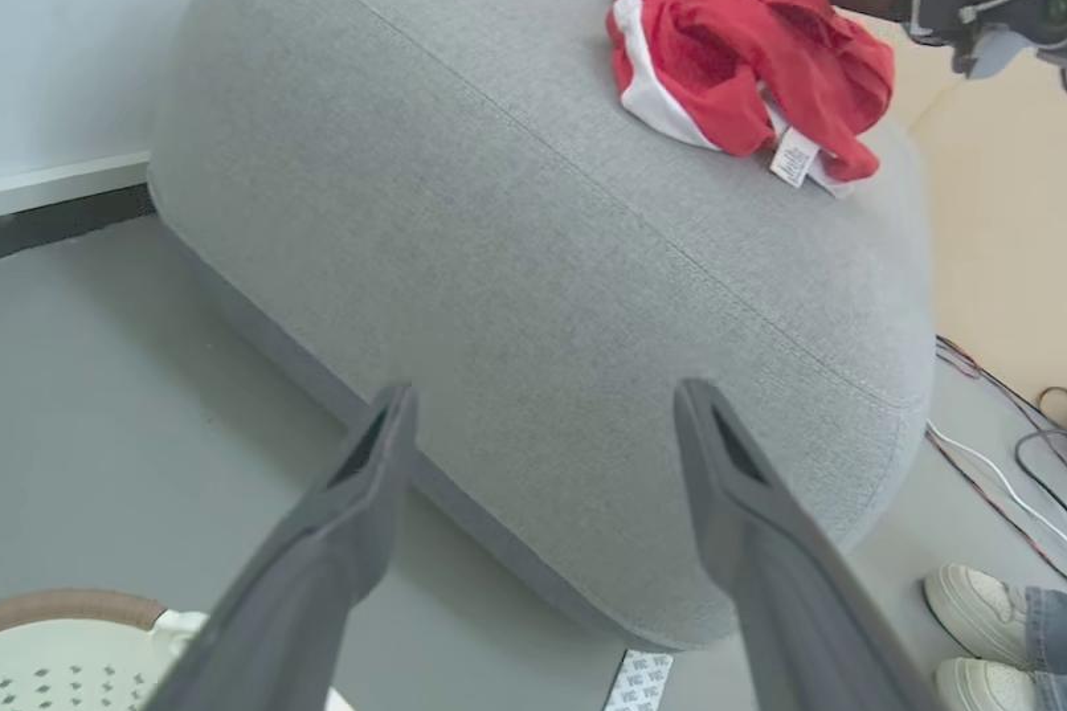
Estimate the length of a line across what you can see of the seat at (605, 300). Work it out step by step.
Physical span ≈ 52.9 cm
Edge pixels: (171, 72), (911, 461)
Apparent span = √((911 − 171)² + (461 − 72)²) = 836 px
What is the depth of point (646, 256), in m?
0.357
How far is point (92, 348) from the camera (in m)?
0.492
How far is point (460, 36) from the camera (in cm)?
38.2
